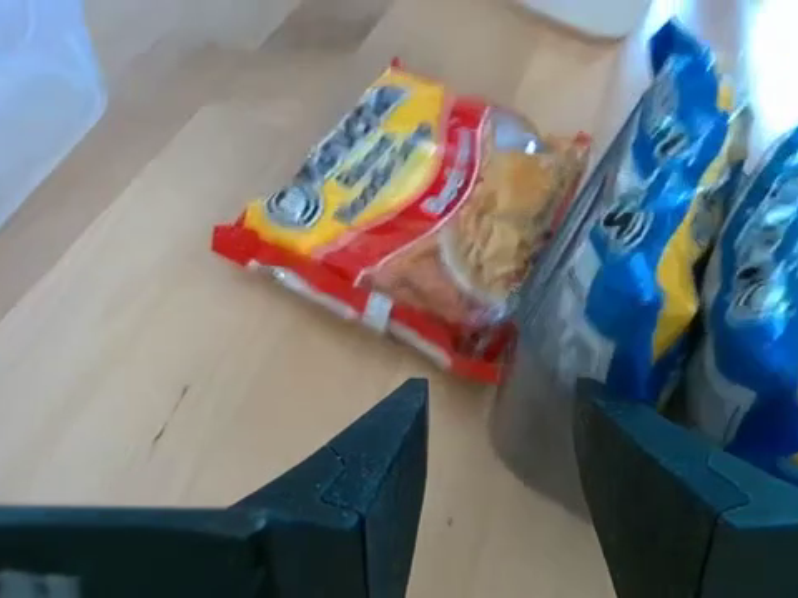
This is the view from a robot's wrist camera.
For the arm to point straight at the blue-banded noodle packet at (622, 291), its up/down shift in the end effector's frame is 2 cm up.
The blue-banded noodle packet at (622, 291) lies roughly 3 cm from the fingertips.
